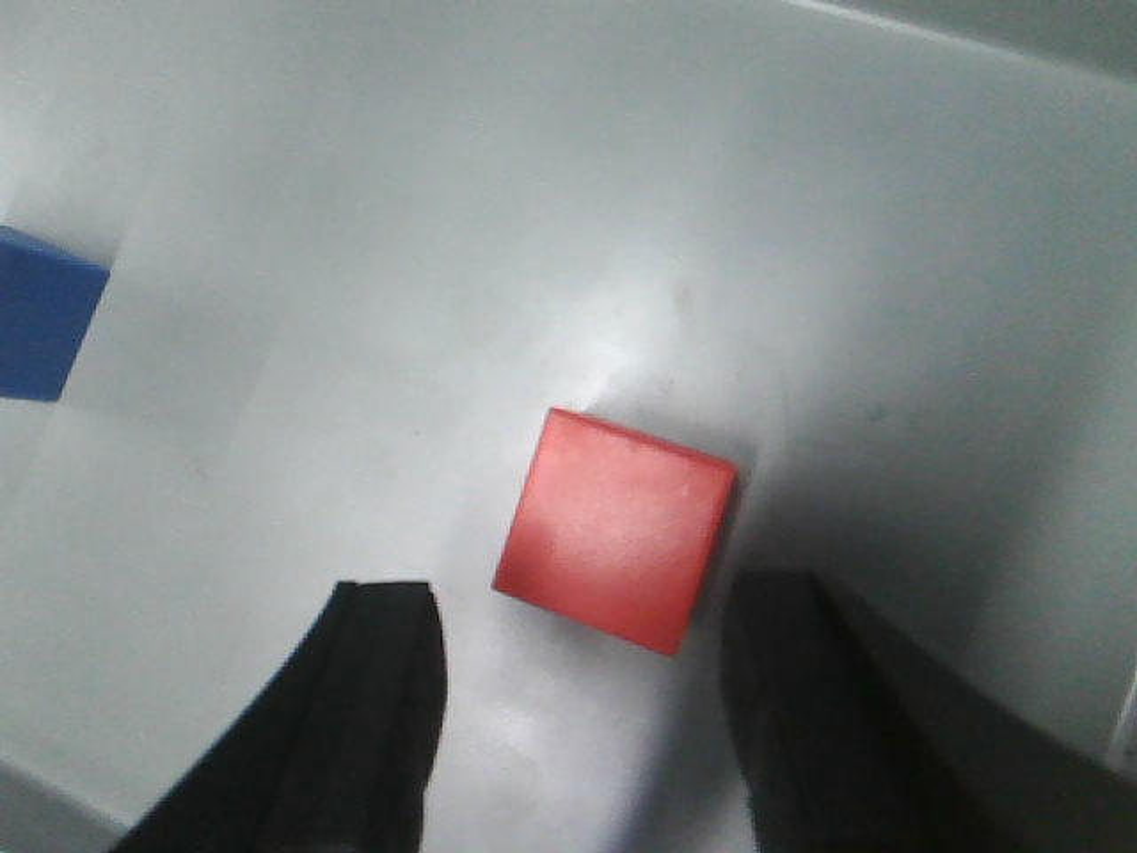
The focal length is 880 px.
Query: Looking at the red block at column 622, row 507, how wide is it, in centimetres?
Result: About 3.3 cm, judging by the image.
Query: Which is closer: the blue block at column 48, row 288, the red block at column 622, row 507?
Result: I'd say the red block.
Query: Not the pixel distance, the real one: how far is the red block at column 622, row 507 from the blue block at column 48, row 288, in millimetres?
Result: approx 139 mm
